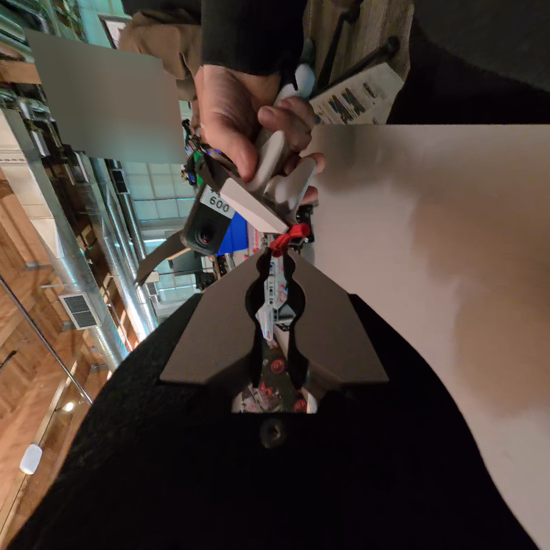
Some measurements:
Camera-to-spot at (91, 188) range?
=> It's about 469.9 cm away.
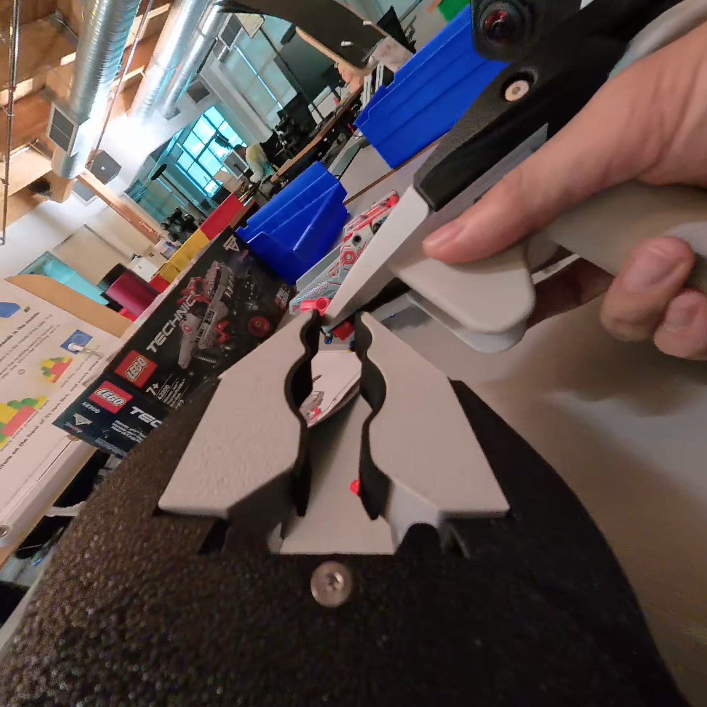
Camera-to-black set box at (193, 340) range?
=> It's about 39.6 cm away.
